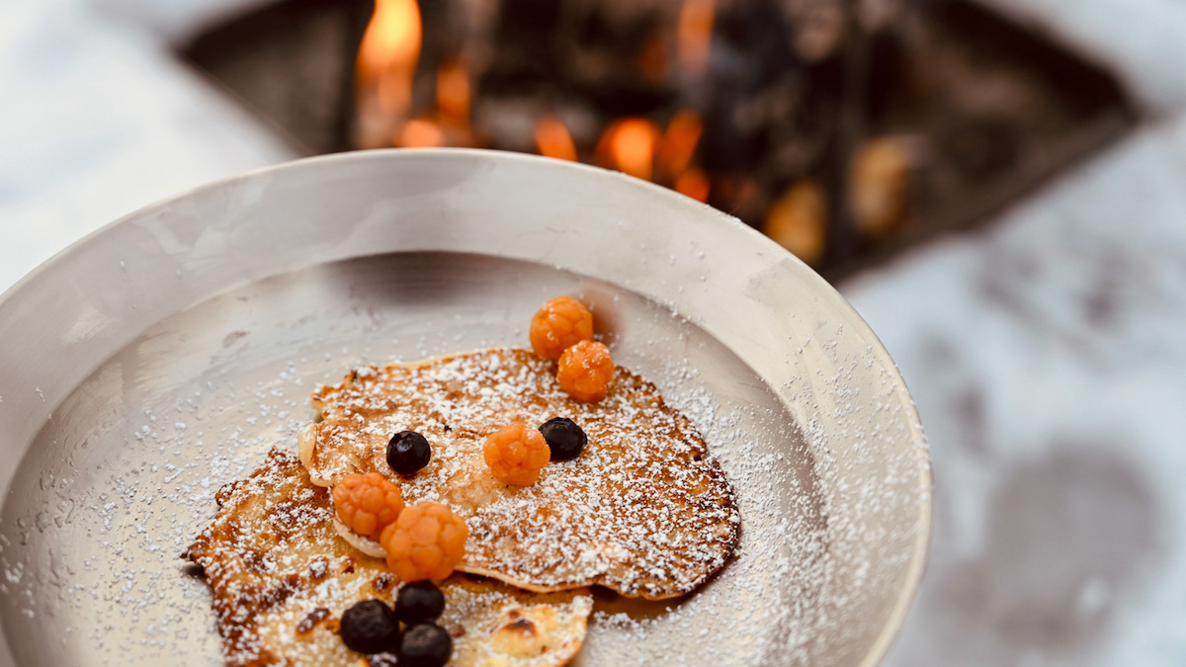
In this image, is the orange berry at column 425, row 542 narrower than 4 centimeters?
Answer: yes
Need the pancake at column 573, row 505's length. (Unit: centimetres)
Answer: 9.7 centimeters
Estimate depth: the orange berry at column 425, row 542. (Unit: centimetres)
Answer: 27.8 centimeters
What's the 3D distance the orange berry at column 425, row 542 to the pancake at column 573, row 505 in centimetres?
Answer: 3.7 centimeters
